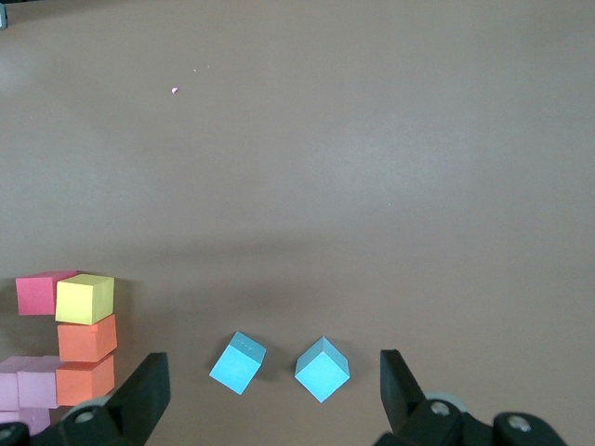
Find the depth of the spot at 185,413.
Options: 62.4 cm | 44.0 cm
62.4 cm
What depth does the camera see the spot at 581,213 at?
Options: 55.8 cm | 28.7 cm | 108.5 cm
55.8 cm
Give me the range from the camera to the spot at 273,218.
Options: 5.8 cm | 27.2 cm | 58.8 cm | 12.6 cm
58.8 cm
